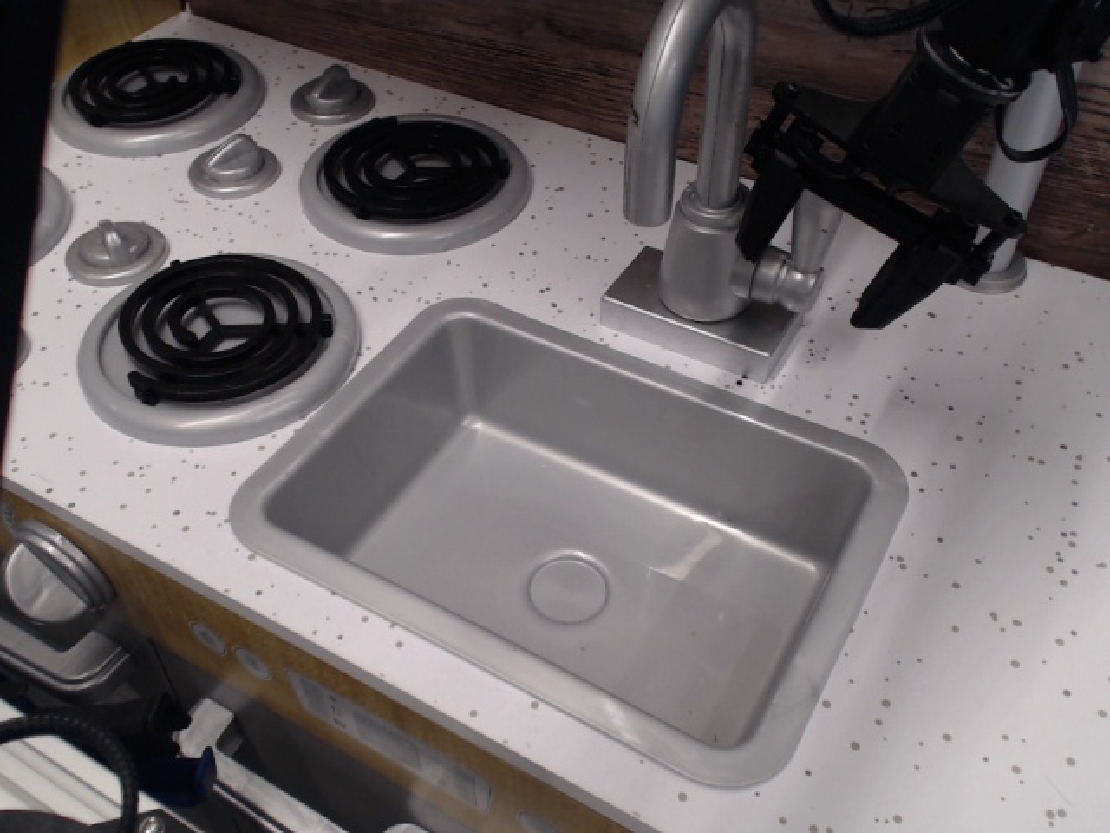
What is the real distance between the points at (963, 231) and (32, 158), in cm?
33.8
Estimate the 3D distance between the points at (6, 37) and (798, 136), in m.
0.318
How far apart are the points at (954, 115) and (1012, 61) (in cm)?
2.6
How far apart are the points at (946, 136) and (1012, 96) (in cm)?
2.5
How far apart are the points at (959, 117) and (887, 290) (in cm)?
7.6
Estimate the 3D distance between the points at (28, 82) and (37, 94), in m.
0.002
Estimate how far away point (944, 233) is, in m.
0.387
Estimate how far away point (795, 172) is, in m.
0.384
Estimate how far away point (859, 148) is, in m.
0.373
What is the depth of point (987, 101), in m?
0.336
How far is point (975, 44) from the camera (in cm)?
33.3
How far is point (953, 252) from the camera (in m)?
0.381
